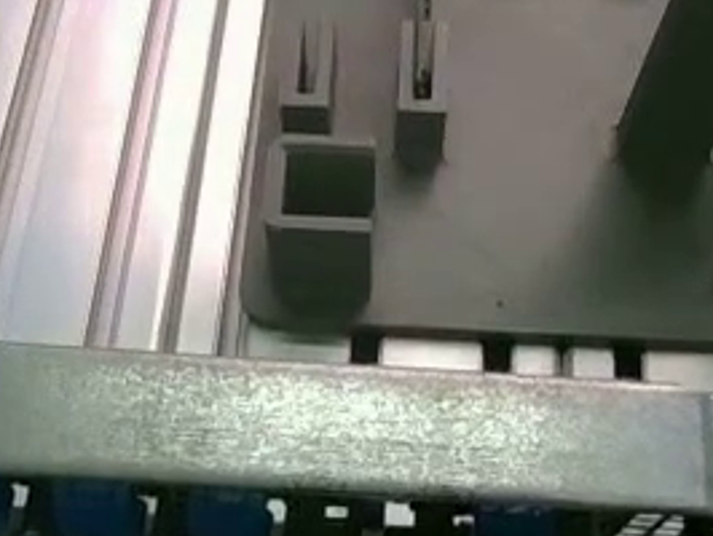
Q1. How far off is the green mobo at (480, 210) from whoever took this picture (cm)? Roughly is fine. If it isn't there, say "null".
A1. null

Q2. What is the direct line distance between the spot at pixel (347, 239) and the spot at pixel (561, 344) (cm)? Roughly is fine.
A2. 8

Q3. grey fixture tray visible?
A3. yes

